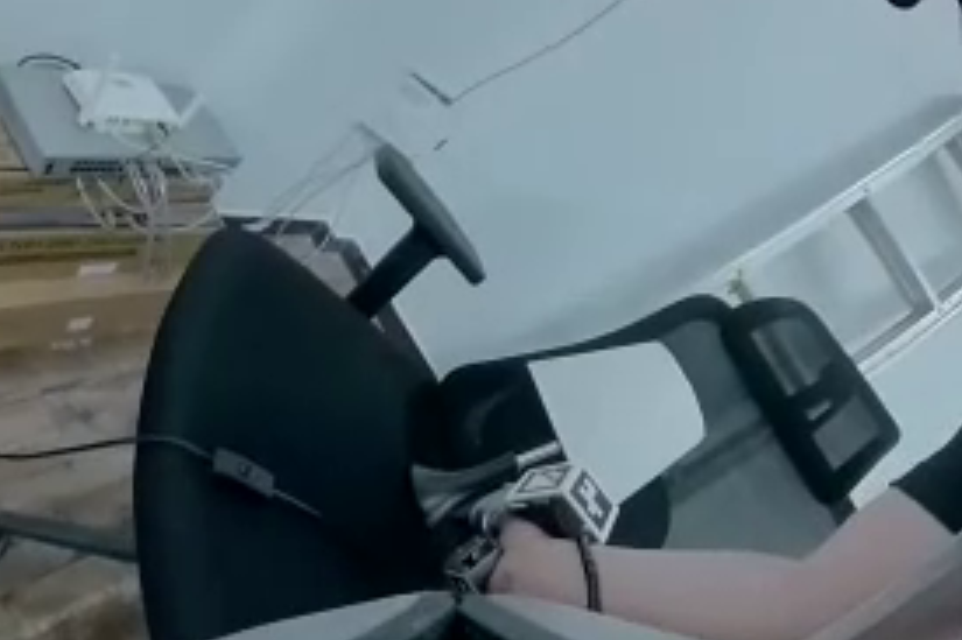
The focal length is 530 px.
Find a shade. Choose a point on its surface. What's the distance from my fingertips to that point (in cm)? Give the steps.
Where the fingertips would meet: pixel (479, 582), depth ≈ 11.0 cm
Shade: pixel (648, 424), depth ≈ 58.8 cm
Ahead = object depth − fingertip depth = 58.8 − 11.0 = 47.8 cm
Right of the fingertips ≈ 23.1 cm
Down from the fingertips ≈ 4.6 cm
Straight-line distance = √(ahead² + right² + down²) = √(47.8² + 23.1² + 4.6²) = 53.3 cm
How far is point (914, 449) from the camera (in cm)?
111.7
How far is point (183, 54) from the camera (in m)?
0.898
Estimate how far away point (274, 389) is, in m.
0.517
